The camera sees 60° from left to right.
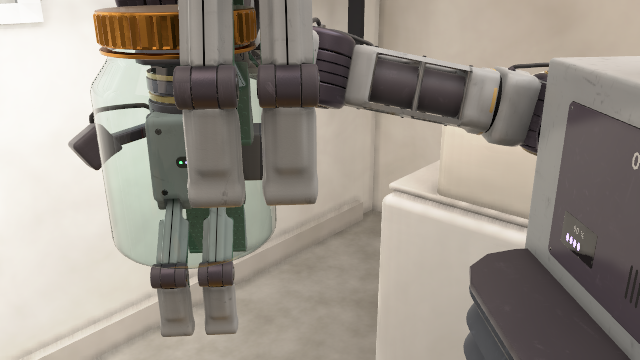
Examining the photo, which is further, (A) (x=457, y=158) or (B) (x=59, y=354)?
(B) (x=59, y=354)

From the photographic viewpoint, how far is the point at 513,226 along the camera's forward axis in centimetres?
112.0

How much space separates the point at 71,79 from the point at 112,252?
70.5cm

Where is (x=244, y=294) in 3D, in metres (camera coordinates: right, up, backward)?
(-0.364, -0.553, -2.654)

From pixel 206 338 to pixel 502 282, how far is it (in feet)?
6.220

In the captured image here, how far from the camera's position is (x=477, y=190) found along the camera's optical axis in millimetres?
1167

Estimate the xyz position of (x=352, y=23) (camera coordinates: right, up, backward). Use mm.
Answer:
(163, 784, -2754)

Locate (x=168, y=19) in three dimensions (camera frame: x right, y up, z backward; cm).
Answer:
(-5.8, 6.1, -21.0)

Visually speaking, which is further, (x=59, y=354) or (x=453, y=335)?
(x=59, y=354)

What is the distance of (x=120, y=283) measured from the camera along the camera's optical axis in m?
2.276

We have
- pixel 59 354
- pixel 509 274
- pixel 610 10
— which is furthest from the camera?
pixel 610 10

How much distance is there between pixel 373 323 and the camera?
243.2 cm

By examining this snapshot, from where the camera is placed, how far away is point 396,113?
74.4 cm

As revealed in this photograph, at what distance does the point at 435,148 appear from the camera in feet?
10.470

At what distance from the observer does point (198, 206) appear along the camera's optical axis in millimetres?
220

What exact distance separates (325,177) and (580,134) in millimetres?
2585

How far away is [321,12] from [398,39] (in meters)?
0.559

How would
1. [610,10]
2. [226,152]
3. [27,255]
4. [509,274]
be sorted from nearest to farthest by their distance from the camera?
1. [226,152]
2. [509,274]
3. [27,255]
4. [610,10]

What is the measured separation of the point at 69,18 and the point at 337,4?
1449mm

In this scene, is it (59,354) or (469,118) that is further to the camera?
(59,354)

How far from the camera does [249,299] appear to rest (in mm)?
2613

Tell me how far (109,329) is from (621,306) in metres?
2.100

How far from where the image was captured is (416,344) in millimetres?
1328
